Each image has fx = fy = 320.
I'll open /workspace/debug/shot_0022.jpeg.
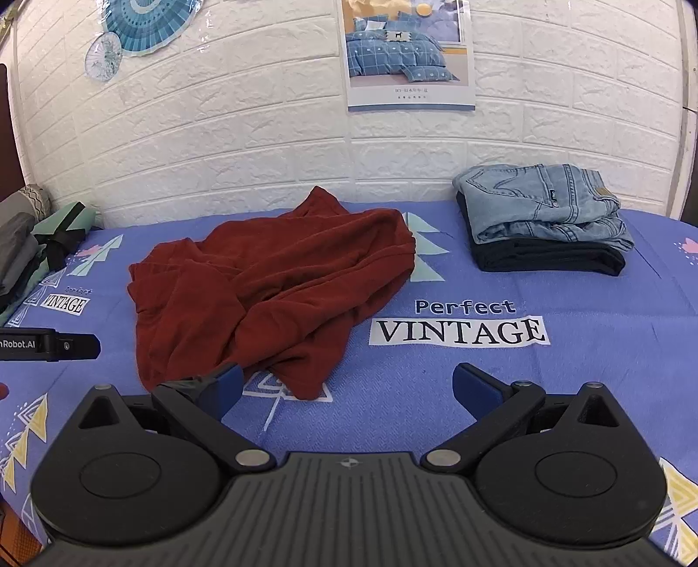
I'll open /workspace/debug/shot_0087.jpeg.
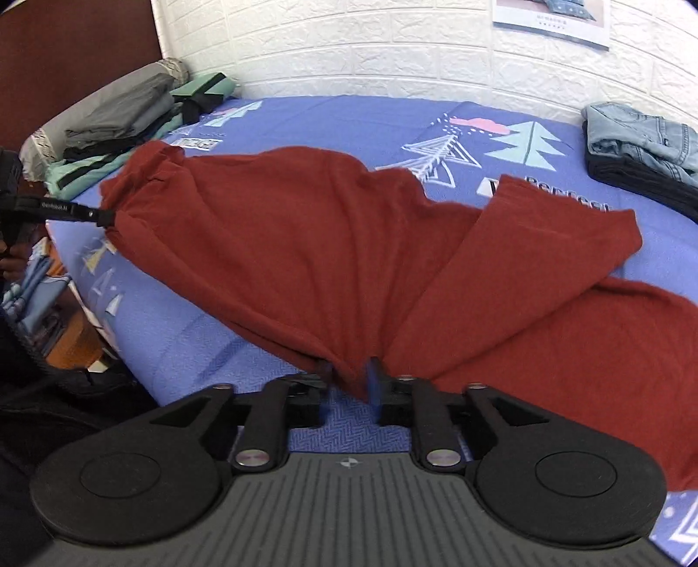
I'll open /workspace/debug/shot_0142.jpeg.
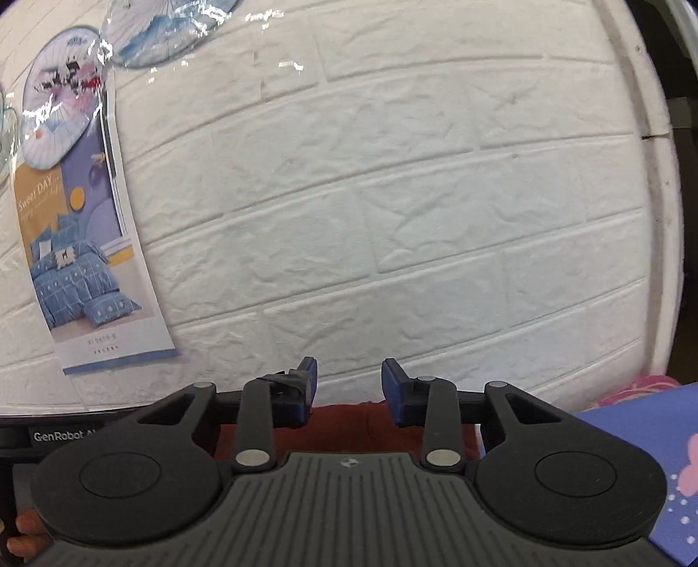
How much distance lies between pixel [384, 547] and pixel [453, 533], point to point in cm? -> 1.1 cm.
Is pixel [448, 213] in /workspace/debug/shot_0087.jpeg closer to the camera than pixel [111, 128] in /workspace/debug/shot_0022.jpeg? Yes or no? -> Yes.
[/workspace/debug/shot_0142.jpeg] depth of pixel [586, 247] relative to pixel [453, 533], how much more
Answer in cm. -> 22.3 cm.
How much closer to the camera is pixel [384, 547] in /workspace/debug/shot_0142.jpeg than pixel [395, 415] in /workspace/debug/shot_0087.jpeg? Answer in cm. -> 5.4 cm.
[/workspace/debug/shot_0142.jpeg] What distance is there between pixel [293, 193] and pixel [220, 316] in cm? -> 13.6 cm.
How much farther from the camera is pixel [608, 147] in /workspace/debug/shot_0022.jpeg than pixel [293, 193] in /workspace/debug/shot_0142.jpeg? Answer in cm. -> 14.0 cm.
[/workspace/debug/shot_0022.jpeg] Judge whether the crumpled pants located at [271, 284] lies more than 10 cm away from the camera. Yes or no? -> Yes.
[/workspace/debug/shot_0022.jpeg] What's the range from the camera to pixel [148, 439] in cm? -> 5.5 cm.
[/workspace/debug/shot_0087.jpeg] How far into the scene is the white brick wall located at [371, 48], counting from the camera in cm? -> 51.0 cm.
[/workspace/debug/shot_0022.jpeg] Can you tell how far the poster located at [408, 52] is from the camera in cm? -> 38.9 cm.
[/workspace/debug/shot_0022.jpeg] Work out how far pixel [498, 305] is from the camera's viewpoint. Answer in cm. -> 30.2 cm.
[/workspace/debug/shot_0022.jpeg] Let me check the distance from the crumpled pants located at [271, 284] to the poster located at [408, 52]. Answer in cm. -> 39.5 cm.
